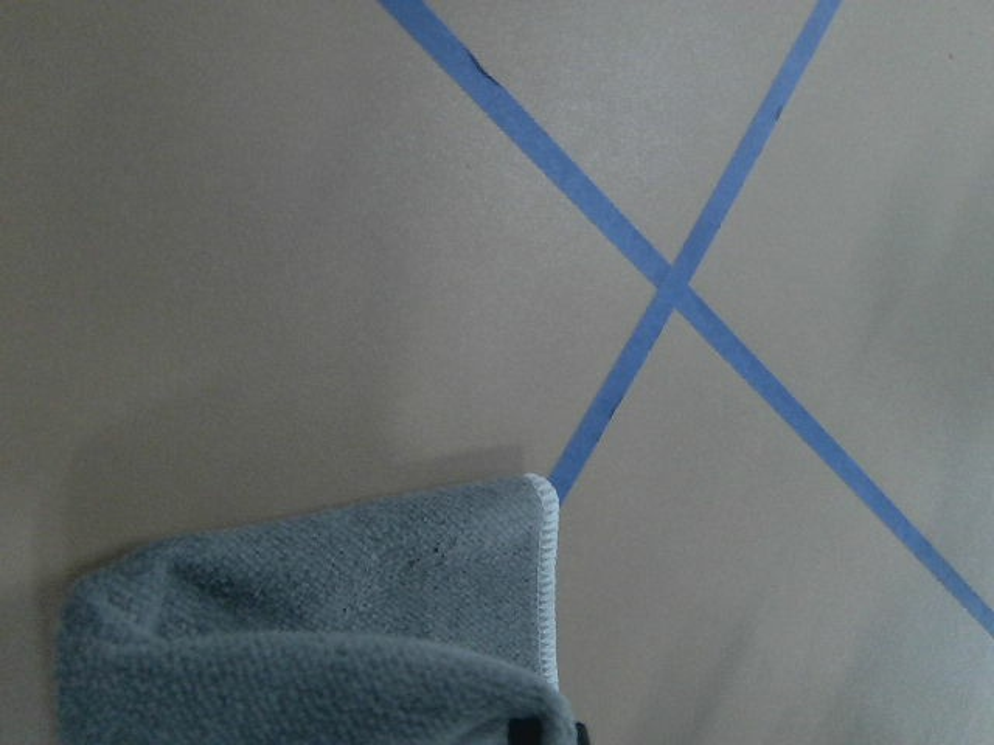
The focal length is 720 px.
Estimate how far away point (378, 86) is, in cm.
19.6
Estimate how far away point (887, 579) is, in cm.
32.9
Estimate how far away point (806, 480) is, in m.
0.295
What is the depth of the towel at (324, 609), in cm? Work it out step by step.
Physical span ≈ 13.0 cm
Edge pixels: (64, 609), (555, 609)
Apparent span = 555 − 64 = 491 px
Depth = focal length × physical span / apparent span = 720 × 13.0 / 491 = 19.1 cm
